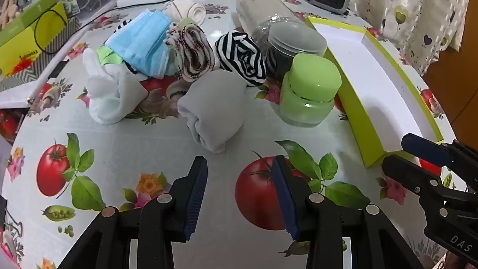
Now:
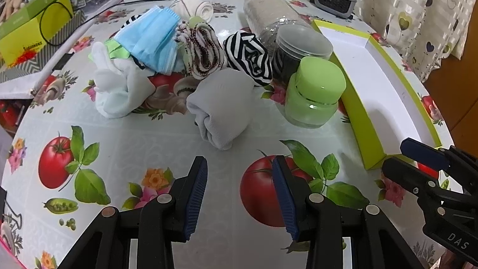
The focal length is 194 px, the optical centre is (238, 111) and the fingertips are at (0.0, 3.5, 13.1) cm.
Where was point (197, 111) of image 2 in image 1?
[187, 114]
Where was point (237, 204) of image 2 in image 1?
[232, 207]
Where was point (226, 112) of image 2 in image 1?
[218, 114]
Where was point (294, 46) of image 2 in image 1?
[287, 44]
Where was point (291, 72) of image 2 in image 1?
[284, 71]
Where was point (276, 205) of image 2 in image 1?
[275, 206]
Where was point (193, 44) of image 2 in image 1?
[182, 47]
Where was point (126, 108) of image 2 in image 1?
[119, 114]
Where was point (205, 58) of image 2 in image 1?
[195, 60]
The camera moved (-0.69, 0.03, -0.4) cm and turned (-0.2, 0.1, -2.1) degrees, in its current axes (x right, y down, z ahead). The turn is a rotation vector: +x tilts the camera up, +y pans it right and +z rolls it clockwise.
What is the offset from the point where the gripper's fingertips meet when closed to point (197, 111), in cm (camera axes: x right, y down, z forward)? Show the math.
Match in image 1: (187, 114)
Lens distortion: small
Without the rotation = (187, 114) rotated by (0.2, -0.1, 2.1) degrees = (187, 111)
Disparity in x = 187 - 197 = -10 px
Pixels from centre = 187 - 238 = -51 px
Depth = (focal length × move right - pixels from centre × move ahead) / disparity = (194 × (-0.69) - (-51) × (-0.4)) / (-10) = (-133.86 - 20.4) / (-10) = -154.26 / (-10) = 15.4 cm
Right of the camera = (x - centre x) × depth / focal length = (197 - 238) × 15.4 / 194 = -3.3 cm
Down from the camera = (y - centre y) × depth / focal length = (111 - 111) × 15.4 / 194 = 0.0 cm
From the fingertips = (right, down, depth) - fingertips = (-3.3, 0.0, 15.4) - (0.0, 3.5, 13.1) = (-3.3, -3.5, 2.3) cm
Between the fingers? no
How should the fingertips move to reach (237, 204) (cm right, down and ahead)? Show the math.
Match in image 1: (232, 207)
Lens distortion: small
Without the rotation = (232, 207) rotated by (0.2, -0.1, 2.1) degrees = (228, 206)
Disparity in x = 228 - 237 = -9 px, too small to triangulate
Depth ≈ 14.6 cm
Right of the camera ≈ -0.1 cm
Down from the camera ≈ 7.6 cm
From the fingertips = (right, down, depth) - fingertips = (-0.1, 7.6, 14.6) - (0.0, 3.5, 13.1) = (-0.1, 4.1, 1.5) cm
Between the fingers? no
